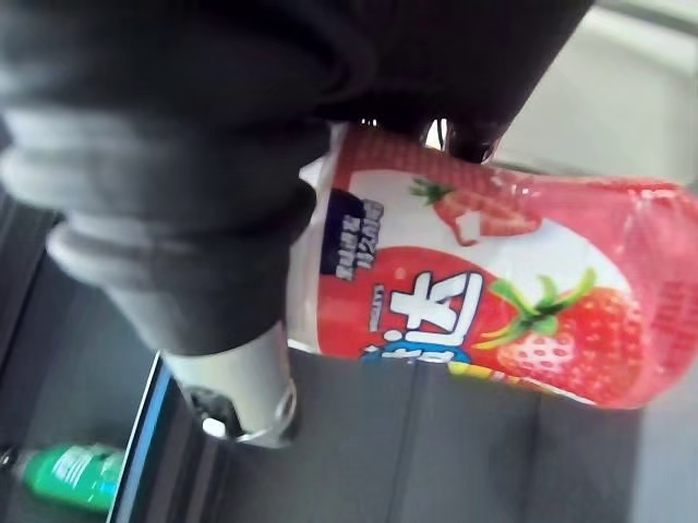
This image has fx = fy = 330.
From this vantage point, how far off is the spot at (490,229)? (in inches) 3 inches
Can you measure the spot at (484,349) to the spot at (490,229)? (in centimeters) 3 centimeters
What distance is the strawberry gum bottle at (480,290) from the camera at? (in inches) 3 inches
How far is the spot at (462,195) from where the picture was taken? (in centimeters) 8 centimeters
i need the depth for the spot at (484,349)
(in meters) 0.09 meters
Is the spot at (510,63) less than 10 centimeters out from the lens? yes
